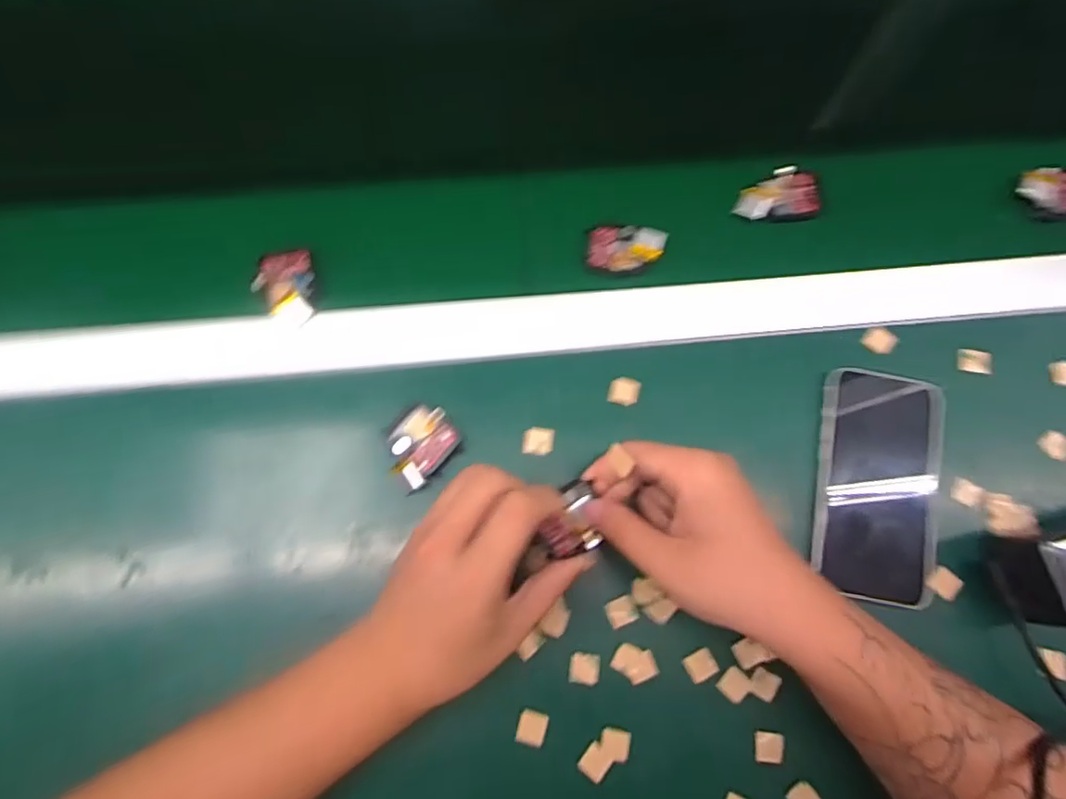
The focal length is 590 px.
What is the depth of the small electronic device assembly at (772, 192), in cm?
43.3
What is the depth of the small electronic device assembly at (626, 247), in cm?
41.8
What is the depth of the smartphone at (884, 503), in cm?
38.1
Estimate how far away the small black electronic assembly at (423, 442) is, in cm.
37.8
